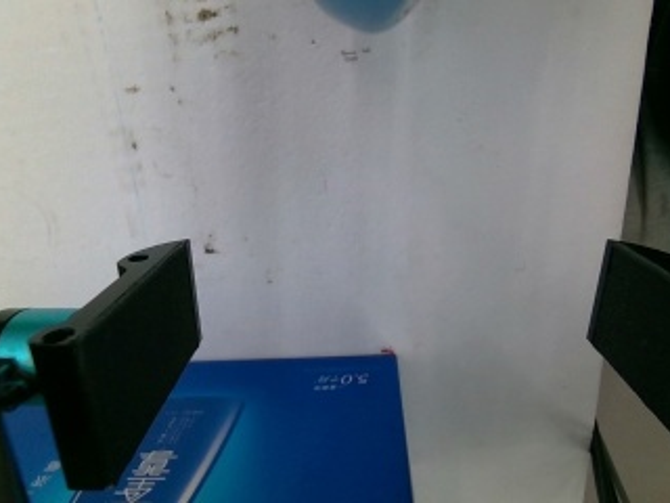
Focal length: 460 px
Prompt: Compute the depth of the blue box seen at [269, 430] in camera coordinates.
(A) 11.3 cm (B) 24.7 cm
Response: B

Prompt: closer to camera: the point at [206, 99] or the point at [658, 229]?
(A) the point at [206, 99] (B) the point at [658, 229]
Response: A

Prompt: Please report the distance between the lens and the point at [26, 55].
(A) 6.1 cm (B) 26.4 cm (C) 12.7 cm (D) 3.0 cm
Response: B

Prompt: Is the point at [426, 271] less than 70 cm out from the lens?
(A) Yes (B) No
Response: A

